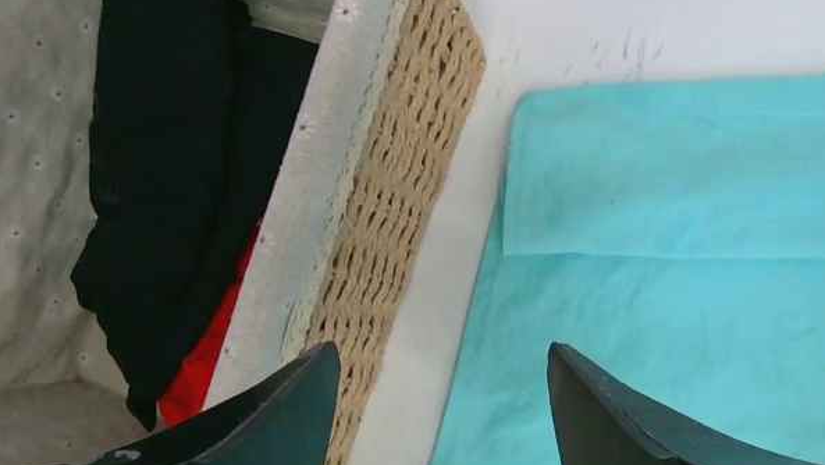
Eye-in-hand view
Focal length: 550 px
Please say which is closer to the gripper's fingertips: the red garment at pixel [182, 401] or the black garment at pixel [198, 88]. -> the red garment
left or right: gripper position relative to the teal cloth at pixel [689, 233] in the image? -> left
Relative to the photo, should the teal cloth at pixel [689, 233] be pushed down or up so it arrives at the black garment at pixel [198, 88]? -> up
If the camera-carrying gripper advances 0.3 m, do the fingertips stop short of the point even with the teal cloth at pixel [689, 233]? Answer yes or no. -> no
